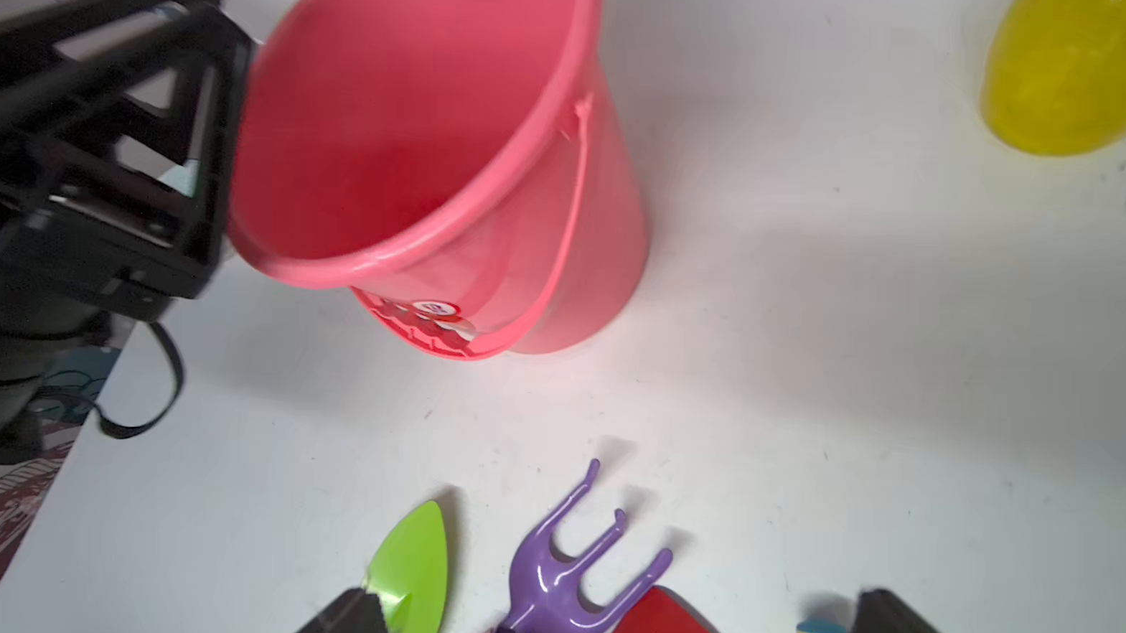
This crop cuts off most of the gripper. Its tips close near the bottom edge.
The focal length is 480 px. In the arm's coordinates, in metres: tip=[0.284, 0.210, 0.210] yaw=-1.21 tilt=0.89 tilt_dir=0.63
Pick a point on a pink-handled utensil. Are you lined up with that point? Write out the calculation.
Pink-handled utensil: at (552, 619)
Where the gripper would land if lowered vertically: (729, 573)
Gap right in the image ~ -0.105 m
Gap up in the image ~ -0.026 m
Image right, in the arm's axes = (cos(yaw), sin(yaw)) = (cos(-1.21), sin(-1.21)) = (0.353, -0.936)
Image up, in the arm's axes = (-sin(yaw), cos(yaw)) = (0.936, 0.353)
Move = gap right * image right + gap up * image up = -0.105 * (0.353, -0.936) + (-0.026) * (0.936, 0.353) = (-0.061, 0.089) m
Target = tip + move = (0.284, 0.210) + (-0.061, 0.089) = (0.223, 0.299) m
Distance to move = sqrt((-0.061)**2 + 0.089**2) = 0.108 m
Lined up (within 0.02 m)? 0.108 >= 0.02, so no
